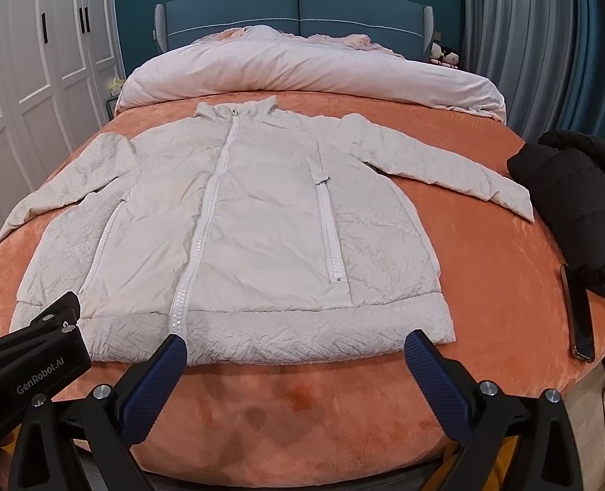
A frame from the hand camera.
Q1. Report the depth value at the spot at (414, 41).
A1. The camera is separated from the spot at (414, 41) by 1.379 m.

Q2. Range to the rolled pale pink duvet near (316, 74)?
A2. The z-distance from the camera to the rolled pale pink duvet near (316, 74) is 0.828 m.

Q3. Could you check if the spot at (376, 57) is closer to the camera than 0.4 m? Write 1 for yes and 0 for no.
A3. 0

